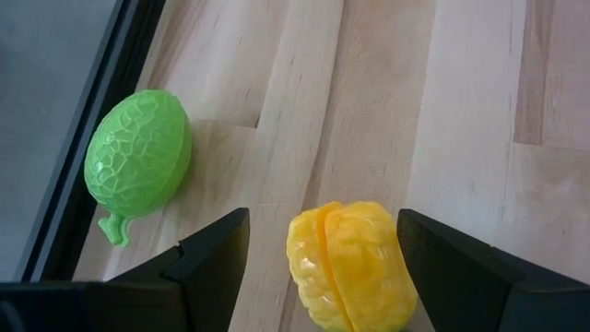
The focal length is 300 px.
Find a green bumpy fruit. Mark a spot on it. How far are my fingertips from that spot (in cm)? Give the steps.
Where the fingertips would meet: at (325, 220), depth ~ 11.0 cm
Green bumpy fruit: at (138, 157), depth ~ 14.1 cm
Forward = object depth - fingertip depth = 14.1 - 11.0 = 3.1 cm
Right of the fingertips ~ -8.5 cm
Down from the fingertips ~ -2.4 cm
Distance = sqrt(forward**2 + right**2 + down**2) = sqrt(3.1**2 + (-8.5)**2 + (-2.4)**2) = 9.4 cm
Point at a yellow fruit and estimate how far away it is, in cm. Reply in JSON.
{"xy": [347, 266], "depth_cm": 11.1}
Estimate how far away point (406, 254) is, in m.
0.100
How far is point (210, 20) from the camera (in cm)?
20.3
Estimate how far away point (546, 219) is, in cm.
13.3
